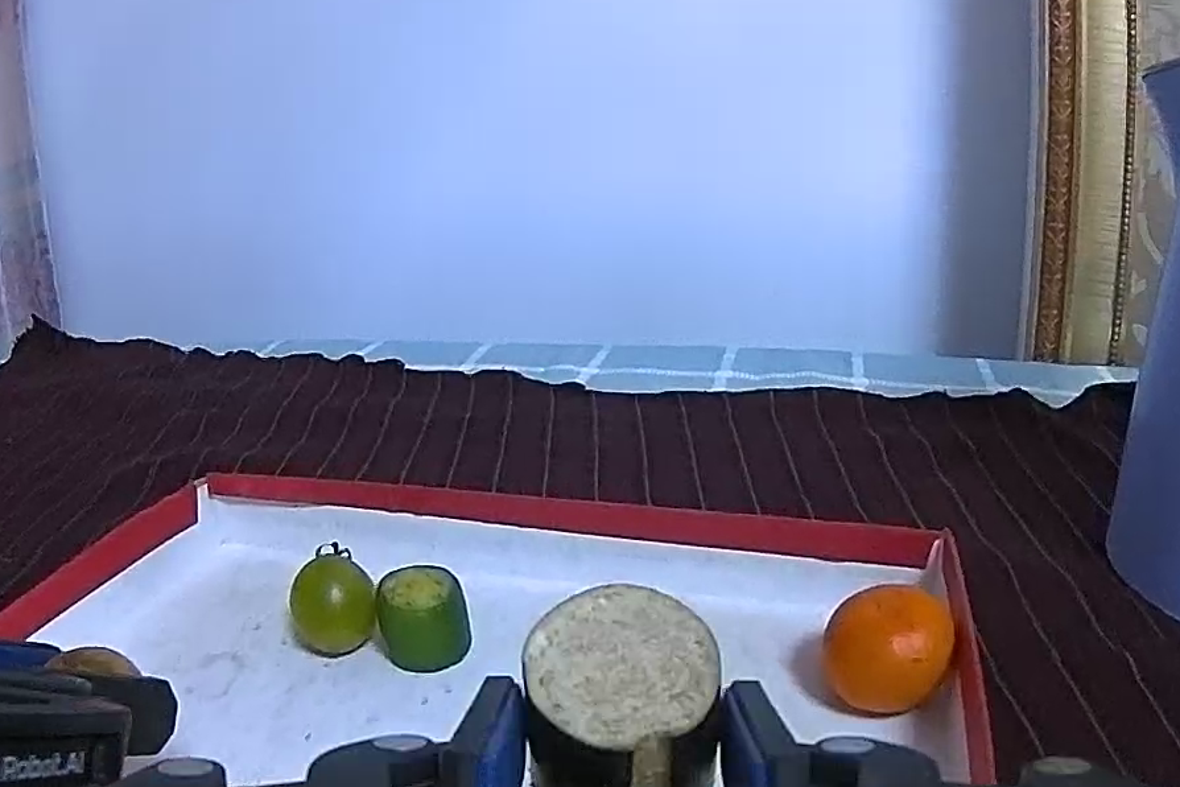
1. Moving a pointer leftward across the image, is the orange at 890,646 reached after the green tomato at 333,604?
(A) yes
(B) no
B
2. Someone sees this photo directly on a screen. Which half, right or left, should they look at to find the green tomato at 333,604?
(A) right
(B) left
B
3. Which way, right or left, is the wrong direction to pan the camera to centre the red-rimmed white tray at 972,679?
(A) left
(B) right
A
